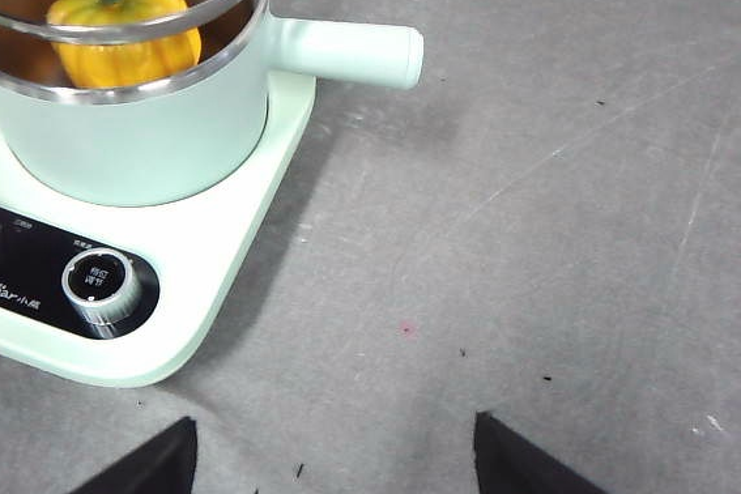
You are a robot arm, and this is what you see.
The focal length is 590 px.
1. sideways + vertical offset from gripper axis to the yellow-orange pumpkin at pixel (127, 65)
Round it.
11 cm to the left and 7 cm up
2. How far would the fingers have to move in a straight line to touch the small steamer at pixel (126, 127)? Round it.
21 cm
3. What depth would a depth sensor at the camera report for the yellow-orange pumpkin at pixel (127, 65)? Round it.
32 cm
